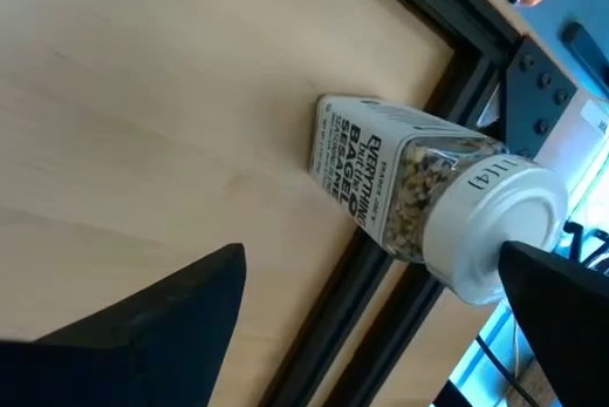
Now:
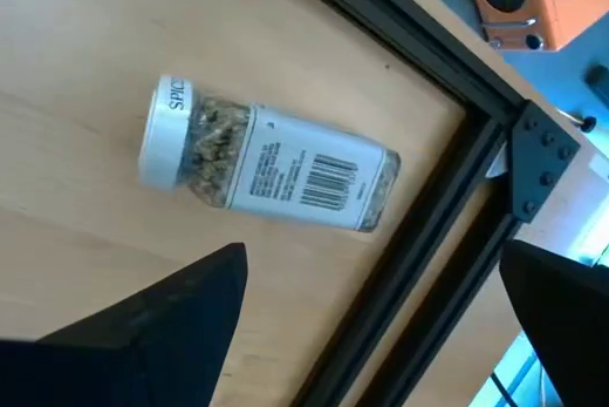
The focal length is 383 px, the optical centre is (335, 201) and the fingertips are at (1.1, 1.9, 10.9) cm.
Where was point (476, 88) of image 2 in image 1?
[465, 18]
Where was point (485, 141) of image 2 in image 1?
[477, 82]
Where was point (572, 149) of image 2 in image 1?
[568, 93]
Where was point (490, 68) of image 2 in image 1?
out of view
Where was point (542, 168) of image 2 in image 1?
[537, 114]
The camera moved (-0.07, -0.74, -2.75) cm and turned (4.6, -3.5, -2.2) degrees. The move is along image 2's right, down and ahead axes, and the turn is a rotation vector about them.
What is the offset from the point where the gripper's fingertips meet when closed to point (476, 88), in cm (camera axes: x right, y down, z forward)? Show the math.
Same point in image 1: (465, 18)
Lens distortion: small
Corrected for the turn = (465, 18) rotated by (-4.6, 3.5, 2.2) degrees = (493, 56)
Parallax in y = 56 - 88 = -32 px
Pixels from centre = 56 - 201 = -145 px
Depth = (focal length * move down - pixels from centre * move ahead) / parallax = (383 * (-0.74) - (-145) * (-2.75)) / (-32) = (-283.42 - 398.75) / (-32) = -682.17 / (-32) = 21.3 cm
Right of the camera = (x - centre x) * depth / focal length = (476 - 335) * 21.3 / 383 = 7.8 cm
Down from the camera = (y - centre y) * depth / focal length = (88 - 201) * 21.3 / 383 = -6.3 cm
Offset = (right, down, depth) - fingertips = (7.8, -6.3, 21.3) - (1.1, 1.9, 10.9) = (6.7, -8.2, 10.4) cm
Would closing now pinch that exact spot? no
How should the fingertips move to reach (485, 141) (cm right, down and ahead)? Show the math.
Same point in image 1: (477, 82)
Lens distortion: small
Corrected for the turn = (477, 82) rotated by (-4.6, 3.5, 2.2) degrees = (505, 118)
Parallax in y = 118 - 141 = -23 px
Pixels from centre = 118 - 201 = -83 px
Depth = (focal length * move down - pixels from centre * move ahead) / parallax = (383 * (-0.74) - (-83) * (-2.75)) / (-23) = (-283.42 - 228.25) / (-23) = -511.67 / (-23) = 22.2 cm
Right of the camera = (x - centre x) * depth / focal length = (485 - 335) * 22.2 / 383 = 8.7 cm
Down from the camera = (y - centre y) * depth / focal length = (141 - 201) * 22.2 / 383 = -3.5 cm
Offset = (right, down, depth) - fingertips = (8.7, -3.5, 22.2) - (1.1, 1.9, 10.9) = (7.6, -5.4, 11.3) cm
Would closing now pinch that exact spot? no
